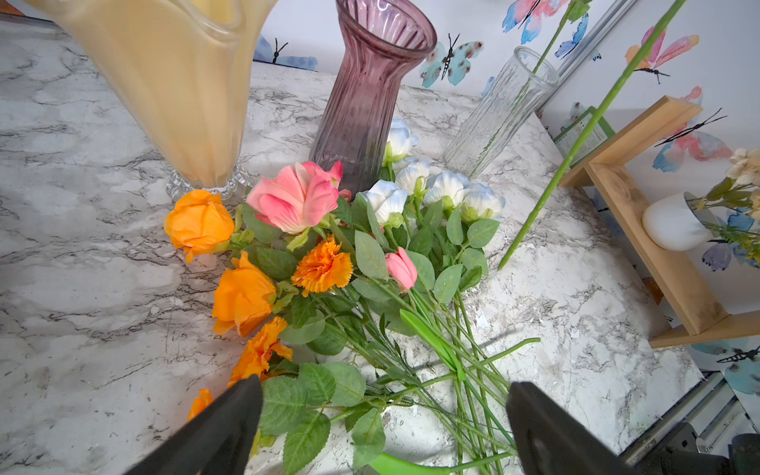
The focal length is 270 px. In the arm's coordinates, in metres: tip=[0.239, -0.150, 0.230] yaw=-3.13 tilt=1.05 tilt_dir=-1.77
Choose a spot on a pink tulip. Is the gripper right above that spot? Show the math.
Pink tulip: pixel (294, 200)
Where the gripper would land: (315, 406)
Offset right in the image ≈ -0.048 m
Offset up in the image ≈ 0.148 m
Image right, in the arm's axes = (cos(yaw), sin(yaw)) = (cos(-3.13), sin(-3.13)) = (-1.000, -0.012)
Image up, in the arm's axes = (-sin(yaw), cos(yaw)) = (0.012, -1.000)
Move = offset right · image right + offset up · image up = -0.048 · (-1.000, -0.012) + 0.148 · (0.012, -1.000) = (0.050, -0.147) m
Target = tip + move = (0.239, -0.150) + (0.050, -0.147) = (0.289, -0.297) m
Length of the move = √(0.050² + (-0.147)²) = 0.155 m
Lined up (within 0.02 m)? 0.155 ≥ 0.02, so no
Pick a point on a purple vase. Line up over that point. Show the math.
Purple vase: pixel (354, 109)
Where the gripper would land: (315, 406)
Offset right in the image ≈ -0.005 m, after correcting for the viewing angle (in raw pixels, the point is right of the landing spot)
Offset up in the image ≈ 0.257 m
Image right, in the arm's axes = (cos(yaw), sin(yaw)) = (cos(-3.13), sin(-3.13)) = (-1.000, -0.012)
Image up, in the arm's axes = (-sin(yaw), cos(yaw)) = (0.012, -1.000)
Move = offset right · image right + offset up · image up = -0.005 · (-1.000, -0.012) + 0.257 · (0.012, -1.000) = (0.008, -0.257) m
Target = tip + move = (0.239, -0.150) + (0.008, -0.257) = (0.247, -0.407) m
Length of the move = √(0.008² + (-0.257)²) = 0.257 m
Lined up before moving (within 0.02 m)? 0.257 ≥ 0.02, so no
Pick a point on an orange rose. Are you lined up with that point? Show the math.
Orange rose: pixel (199, 225)
Where the gripper would land: (315, 406)
Offset right in the image ≈ -0.134 m
Offset up in the image ≈ 0.147 m
Image right, in the arm's axes = (cos(yaw), sin(yaw)) = (cos(-3.13), sin(-3.13)) = (-1.000, -0.012)
Image up, in the arm's axes = (-sin(yaw), cos(yaw)) = (0.012, -1.000)
Move = offset right · image right + offset up · image up = -0.134 · (-1.000, -0.012) + 0.147 · (0.012, -1.000) = (0.136, -0.145) m
Target = tip + move = (0.239, -0.150) + (0.136, -0.145) = (0.375, -0.295) m
Length of the move = √(0.136² + (-0.145)²) = 0.199 m
Lined up (within 0.02 m)? 0.199 ≥ 0.02, so no
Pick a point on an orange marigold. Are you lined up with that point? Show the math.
Orange marigold: pixel (325, 268)
Where the gripper would land: (315, 406)
Offset right in the image ≈ -0.010 m, after correcting for the viewing angle (in raw pixels, the point is right of the landing spot)
Offset up in the image ≈ 0.104 m
Image right, in the arm's axes = (cos(yaw), sin(yaw)) = (cos(-3.13), sin(-3.13)) = (-1.000, -0.012)
Image up, in the arm's axes = (-sin(yaw), cos(yaw)) = (0.012, -1.000)
Move = offset right · image right + offset up · image up = -0.010 · (-1.000, -0.012) + 0.104 · (0.012, -1.000) = (0.011, -0.104) m
Target = tip + move = (0.239, -0.150) + (0.011, -0.104) = (0.250, -0.254) m
Length of the move = √(0.011² + (-0.104)²) = 0.105 m
Lined up (within 0.02 m)? 0.105 ≥ 0.02, so no
